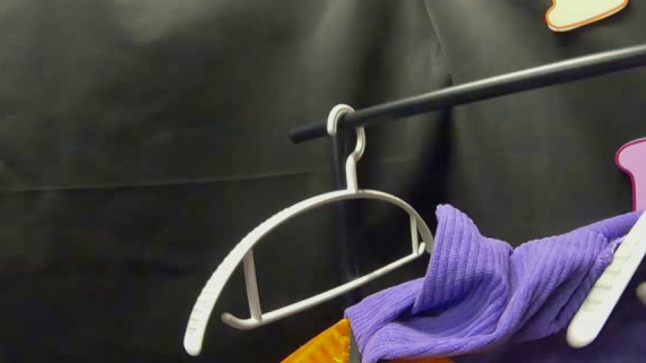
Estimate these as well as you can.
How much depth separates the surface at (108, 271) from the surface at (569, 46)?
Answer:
15.7 cm
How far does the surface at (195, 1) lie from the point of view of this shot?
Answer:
40.4 cm
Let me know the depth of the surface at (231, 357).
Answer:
37.5 cm
